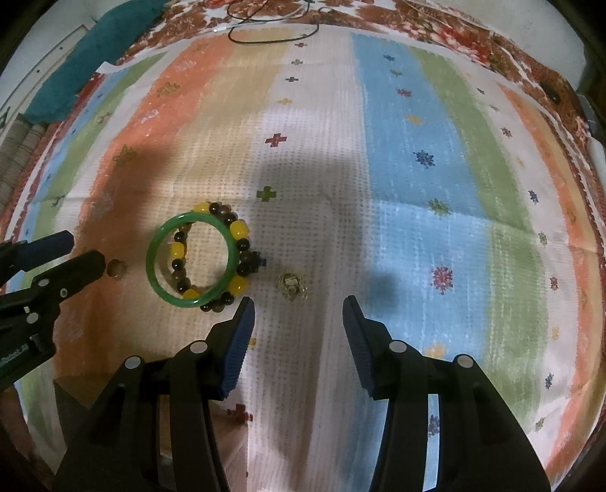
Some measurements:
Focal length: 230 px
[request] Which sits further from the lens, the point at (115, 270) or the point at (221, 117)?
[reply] The point at (221, 117).
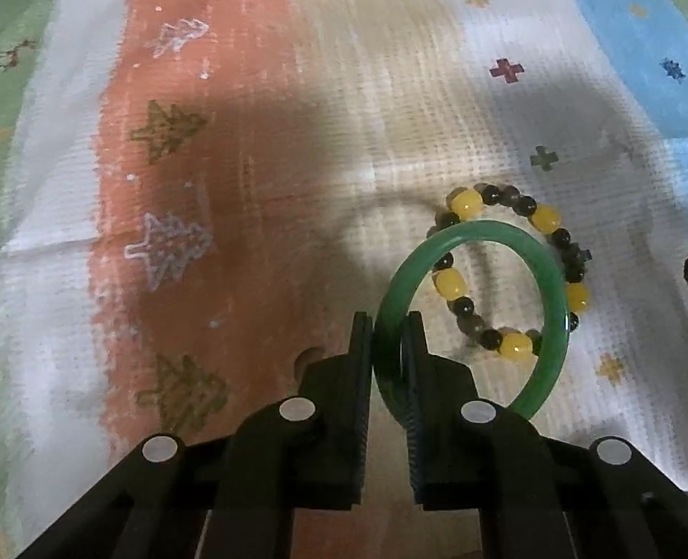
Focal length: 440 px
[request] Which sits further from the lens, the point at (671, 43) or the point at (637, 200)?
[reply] The point at (671, 43).
